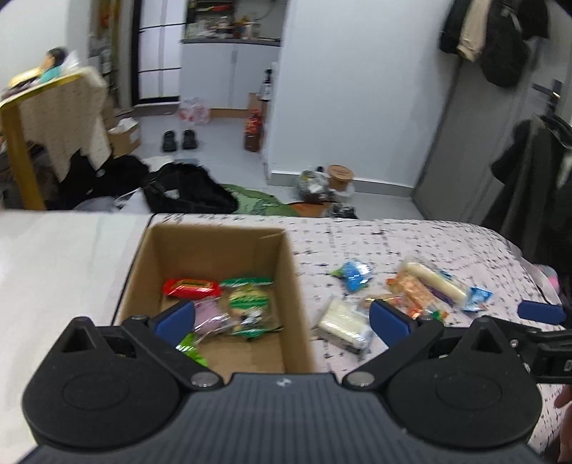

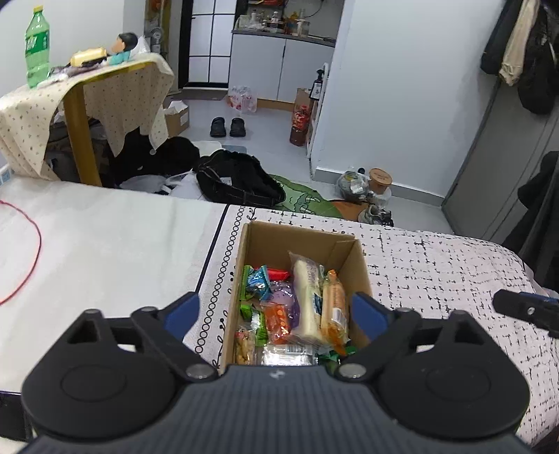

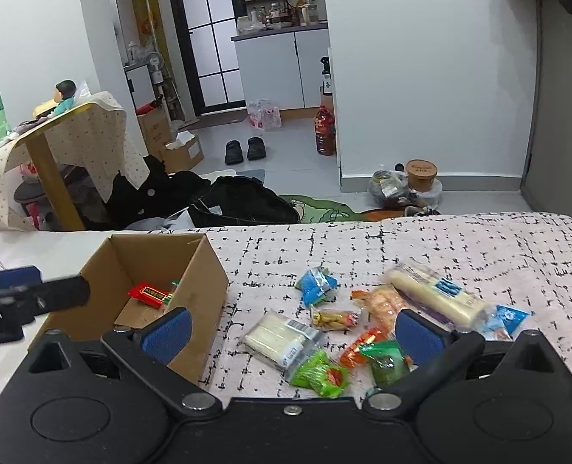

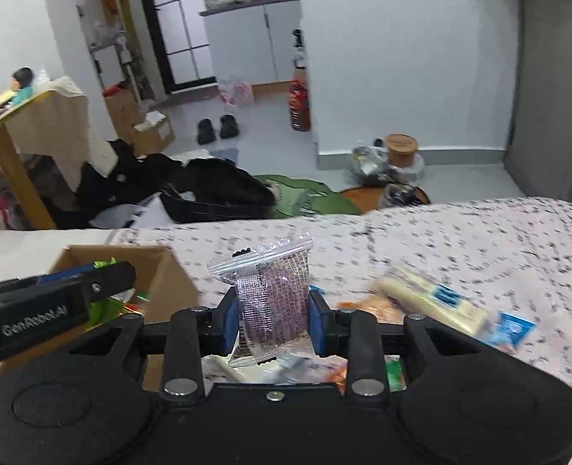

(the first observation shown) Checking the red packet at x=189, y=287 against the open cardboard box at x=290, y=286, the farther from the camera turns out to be the red packet.
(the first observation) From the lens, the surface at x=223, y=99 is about 215.9 cm away.
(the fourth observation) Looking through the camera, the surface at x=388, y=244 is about 37.5 cm away.
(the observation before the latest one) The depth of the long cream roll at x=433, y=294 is 30.7 cm.
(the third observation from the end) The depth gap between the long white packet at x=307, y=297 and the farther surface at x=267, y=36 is 153.7 cm.
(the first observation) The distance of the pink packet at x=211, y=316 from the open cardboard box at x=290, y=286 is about 9.2 cm.
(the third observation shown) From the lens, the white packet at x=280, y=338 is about 30.7 cm away.
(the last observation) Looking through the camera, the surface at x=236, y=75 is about 212.2 cm away.
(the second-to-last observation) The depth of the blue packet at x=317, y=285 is 36.4 cm.
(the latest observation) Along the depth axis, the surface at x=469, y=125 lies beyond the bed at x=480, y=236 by 86.0 cm.
